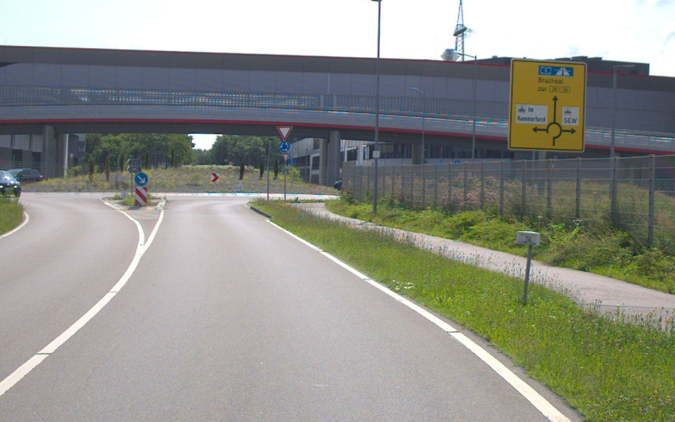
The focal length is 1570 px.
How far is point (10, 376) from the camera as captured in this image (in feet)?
39.1

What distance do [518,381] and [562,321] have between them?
3.69 m

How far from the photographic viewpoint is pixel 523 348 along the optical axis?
1353 cm

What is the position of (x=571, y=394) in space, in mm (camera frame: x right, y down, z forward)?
(1635, 1272, 10941)

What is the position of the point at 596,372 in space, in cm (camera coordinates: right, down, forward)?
(193, 119, 1168)

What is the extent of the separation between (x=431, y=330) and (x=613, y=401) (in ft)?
17.5

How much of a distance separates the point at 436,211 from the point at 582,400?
124 ft

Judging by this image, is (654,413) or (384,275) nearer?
(654,413)

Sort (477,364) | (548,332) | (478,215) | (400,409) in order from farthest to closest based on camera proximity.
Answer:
(478,215) → (548,332) → (477,364) → (400,409)

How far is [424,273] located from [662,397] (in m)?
12.1

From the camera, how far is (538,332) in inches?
560

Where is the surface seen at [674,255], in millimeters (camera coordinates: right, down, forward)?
(5434, 717, 25233)

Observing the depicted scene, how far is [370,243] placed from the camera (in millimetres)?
31201

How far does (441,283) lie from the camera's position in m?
20.3

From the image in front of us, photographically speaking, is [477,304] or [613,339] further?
[477,304]

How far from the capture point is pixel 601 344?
41.6 ft

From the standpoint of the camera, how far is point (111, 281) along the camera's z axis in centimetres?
2249

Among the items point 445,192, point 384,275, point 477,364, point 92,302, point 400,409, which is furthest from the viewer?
point 445,192

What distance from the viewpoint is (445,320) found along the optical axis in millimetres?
16418

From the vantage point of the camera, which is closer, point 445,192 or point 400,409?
point 400,409

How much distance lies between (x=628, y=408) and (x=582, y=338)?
3.78m

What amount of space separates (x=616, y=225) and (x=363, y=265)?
20.9 ft

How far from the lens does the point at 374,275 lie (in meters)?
23.7
